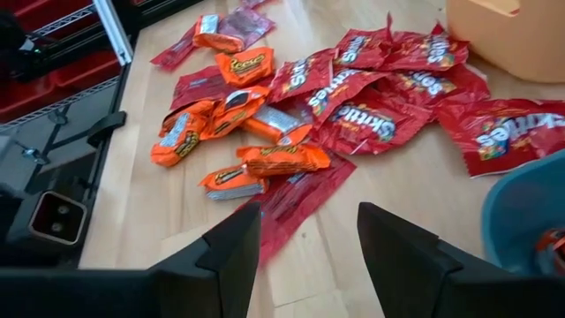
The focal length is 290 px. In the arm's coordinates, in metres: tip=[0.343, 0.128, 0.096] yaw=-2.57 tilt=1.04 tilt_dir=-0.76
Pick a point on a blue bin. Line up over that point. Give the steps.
Blue bin: at (524, 202)
Going straight down, the gripper lands at: (359, 276)
Gap right in the image ≈ 0.086 m
Gap up in the image ≈ 0.012 m
Image right, in the arm's axes = (cos(yaw), sin(yaw)) = (cos(-2.57), sin(-2.57)) = (-0.841, -0.541)
Image up, in the arm's axes = (-sin(yaw), cos(yaw)) = (0.541, -0.841)
Move = gap right * image right + gap up * image up = 0.086 * (-0.841, -0.541) + 0.012 * (0.541, -0.841) = (-0.066, -0.057) m
New position = tip + move = (0.343, 0.128) + (-0.066, -0.057) = (0.277, 0.071) m
Distance to move = sqrt((-0.066)^2 + (-0.057)^2) = 0.087 m
Lined up before the move (within 0.02 m)? 0.087 >= 0.02, so no
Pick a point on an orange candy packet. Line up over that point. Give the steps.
Orange candy packet: at (275, 160)
Going straight down, the gripper lands at: (359, 276)
Gap right in the image ≈ -0.047 m
Gap up in the image ≈ 0.085 m
Image right, in the arm's axes = (cos(yaw), sin(yaw)) = (cos(-2.57), sin(-2.57)) = (-0.841, -0.541)
Image up, in the arm's axes = (-sin(yaw), cos(yaw)) = (0.541, -0.841)
Move = gap right * image right + gap up * image up = -0.047 * (-0.841, -0.541) + 0.085 * (0.541, -0.841) = (0.086, -0.046) m
New position = tip + move = (0.343, 0.128) + (0.086, -0.046) = (0.429, 0.082) m
Distance to move = sqrt(0.086^2 + (-0.046)^2) = 0.098 m
Lined up before the move (within 0.02 m)? 0.098 >= 0.02, so no
